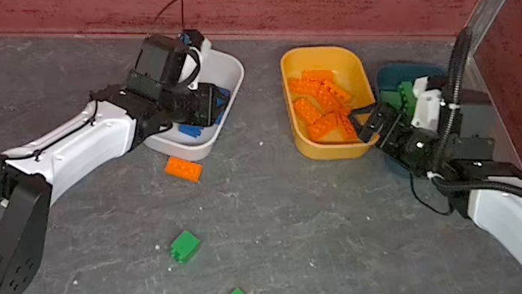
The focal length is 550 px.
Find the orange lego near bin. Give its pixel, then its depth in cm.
(326, 77), 115.2 cm
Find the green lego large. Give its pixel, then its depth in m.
(184, 245), 0.904 m
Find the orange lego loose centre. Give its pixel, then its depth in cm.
(325, 91), 112.0 cm
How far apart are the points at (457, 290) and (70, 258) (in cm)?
63.3
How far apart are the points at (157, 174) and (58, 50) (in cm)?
39.0
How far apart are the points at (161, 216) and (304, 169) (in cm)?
28.4
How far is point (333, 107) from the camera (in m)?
1.113
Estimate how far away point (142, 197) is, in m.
0.987
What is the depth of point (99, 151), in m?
0.630
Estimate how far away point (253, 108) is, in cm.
112.0
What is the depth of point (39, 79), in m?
1.162
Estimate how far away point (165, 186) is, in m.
1.006
